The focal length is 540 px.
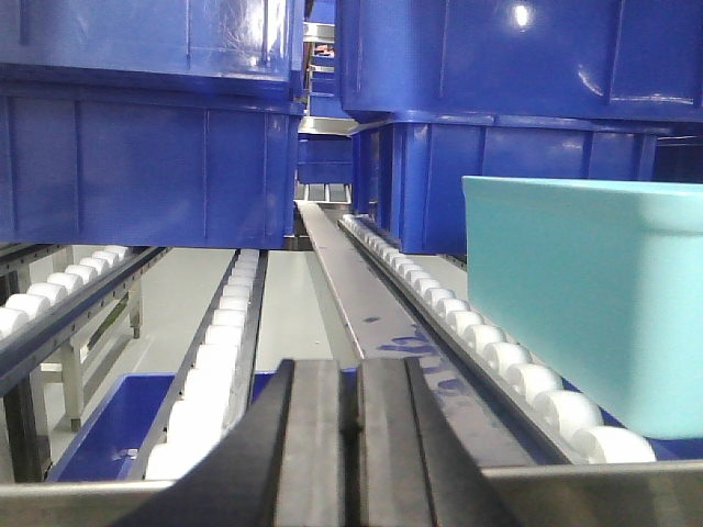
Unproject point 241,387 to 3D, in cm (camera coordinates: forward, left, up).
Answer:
(31.7, 5.5, -8.6)

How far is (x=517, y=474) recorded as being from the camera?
19.3cm

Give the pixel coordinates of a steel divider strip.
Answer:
(352, 286)

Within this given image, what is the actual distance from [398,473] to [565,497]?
0.477 feet

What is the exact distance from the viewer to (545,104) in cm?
59.5

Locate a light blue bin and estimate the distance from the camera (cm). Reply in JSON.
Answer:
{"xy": [593, 296], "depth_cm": 24.7}

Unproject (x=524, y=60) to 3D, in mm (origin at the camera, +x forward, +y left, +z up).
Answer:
(658, -226, 215)

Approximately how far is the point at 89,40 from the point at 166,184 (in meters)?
0.166

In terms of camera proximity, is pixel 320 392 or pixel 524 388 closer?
pixel 320 392

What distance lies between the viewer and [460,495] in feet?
0.231

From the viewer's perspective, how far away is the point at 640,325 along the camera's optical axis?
0.775 ft

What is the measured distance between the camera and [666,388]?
0.238 m

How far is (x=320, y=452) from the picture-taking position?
8.3 cm

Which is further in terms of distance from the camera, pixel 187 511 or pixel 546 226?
pixel 546 226

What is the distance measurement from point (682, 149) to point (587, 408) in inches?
30.02

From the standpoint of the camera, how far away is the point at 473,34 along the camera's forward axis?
63.4 cm

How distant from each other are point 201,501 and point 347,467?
2.5cm

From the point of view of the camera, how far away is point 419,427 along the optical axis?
0.087m

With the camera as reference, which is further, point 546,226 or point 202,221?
point 202,221
